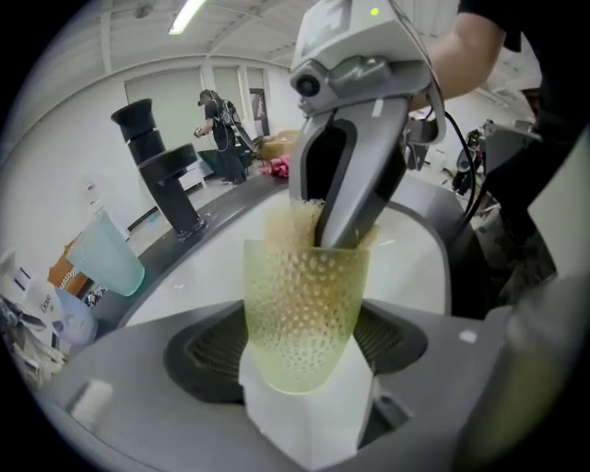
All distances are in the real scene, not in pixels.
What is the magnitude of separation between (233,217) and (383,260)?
0.741ft

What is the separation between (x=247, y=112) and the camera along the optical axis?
111.28 inches

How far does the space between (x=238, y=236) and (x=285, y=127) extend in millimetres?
4807

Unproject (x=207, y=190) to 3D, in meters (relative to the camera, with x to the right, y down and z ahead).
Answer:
(-1.659, -0.828, 2.238)

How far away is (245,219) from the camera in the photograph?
8.76 inches

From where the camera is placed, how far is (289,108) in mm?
3346

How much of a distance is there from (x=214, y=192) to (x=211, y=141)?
1618mm

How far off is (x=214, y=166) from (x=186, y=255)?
122.83 inches

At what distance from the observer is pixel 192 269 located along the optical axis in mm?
160

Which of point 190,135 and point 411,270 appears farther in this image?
point 190,135

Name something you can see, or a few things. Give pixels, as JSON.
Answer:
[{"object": "pale yellow-green dimpled cup", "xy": [306, 303]}, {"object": "scrubber", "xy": [292, 225]}]

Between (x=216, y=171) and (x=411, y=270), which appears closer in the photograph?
(x=411, y=270)

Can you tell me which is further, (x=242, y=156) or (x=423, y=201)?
(x=242, y=156)

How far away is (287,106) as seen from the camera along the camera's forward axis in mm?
3296

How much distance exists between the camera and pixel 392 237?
0.546 feet

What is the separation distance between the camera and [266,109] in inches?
125.25

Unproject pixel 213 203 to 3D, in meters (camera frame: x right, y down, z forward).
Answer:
(-0.172, -0.065, 0.254)

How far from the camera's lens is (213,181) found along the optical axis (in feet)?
8.35
